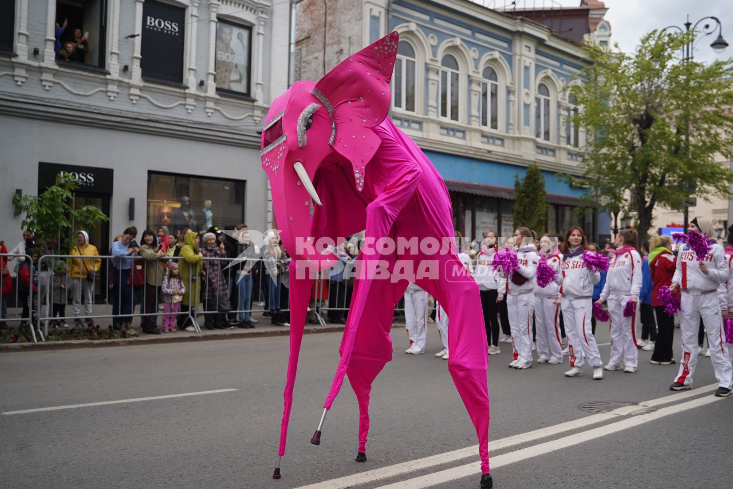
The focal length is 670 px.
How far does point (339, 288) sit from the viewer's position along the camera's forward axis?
615 inches

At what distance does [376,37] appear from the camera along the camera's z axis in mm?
23004

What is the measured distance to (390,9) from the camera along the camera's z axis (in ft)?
77.1

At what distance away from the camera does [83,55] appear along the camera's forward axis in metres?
17.3

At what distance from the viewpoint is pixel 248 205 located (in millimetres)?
19742

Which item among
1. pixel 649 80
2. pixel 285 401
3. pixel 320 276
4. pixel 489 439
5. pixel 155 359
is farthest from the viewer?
pixel 649 80

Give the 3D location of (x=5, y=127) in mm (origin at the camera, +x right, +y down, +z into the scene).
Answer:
(-8277, -2670, 15619)

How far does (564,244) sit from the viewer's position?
10216 millimetres

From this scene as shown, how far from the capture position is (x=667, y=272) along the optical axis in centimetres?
1143

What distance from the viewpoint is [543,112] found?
29.5m

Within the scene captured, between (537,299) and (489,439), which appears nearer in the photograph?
(489,439)

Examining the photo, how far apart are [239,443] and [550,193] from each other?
25931 millimetres

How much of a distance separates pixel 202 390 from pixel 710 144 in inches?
956

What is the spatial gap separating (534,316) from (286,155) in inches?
327

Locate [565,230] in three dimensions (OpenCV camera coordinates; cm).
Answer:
(920, -63, 3051)

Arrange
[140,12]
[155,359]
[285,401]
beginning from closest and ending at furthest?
[285,401]
[155,359]
[140,12]

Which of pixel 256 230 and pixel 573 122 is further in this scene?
pixel 573 122

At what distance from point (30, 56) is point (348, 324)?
15142 millimetres

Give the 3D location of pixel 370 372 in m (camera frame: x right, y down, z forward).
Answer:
(0.03, 0.98, 5.07)

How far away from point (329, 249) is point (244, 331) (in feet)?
29.5

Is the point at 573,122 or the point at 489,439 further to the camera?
the point at 573,122

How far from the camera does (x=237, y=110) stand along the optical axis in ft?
64.3

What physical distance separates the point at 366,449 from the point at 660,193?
23954 millimetres
